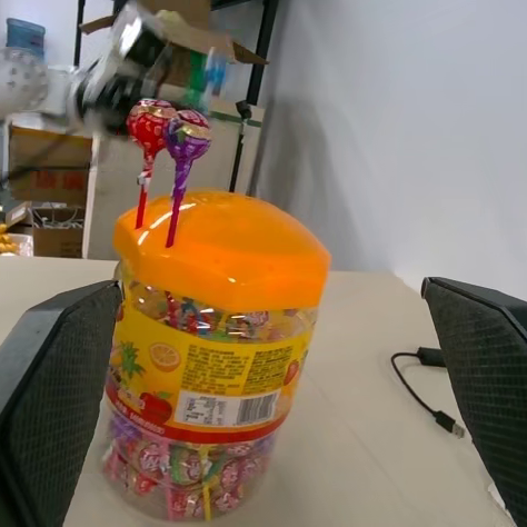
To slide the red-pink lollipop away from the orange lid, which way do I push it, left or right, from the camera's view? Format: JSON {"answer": "left"}
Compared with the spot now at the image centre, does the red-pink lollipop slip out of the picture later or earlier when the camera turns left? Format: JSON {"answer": "later"}
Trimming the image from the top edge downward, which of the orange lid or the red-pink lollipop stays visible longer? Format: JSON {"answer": "the orange lid"}
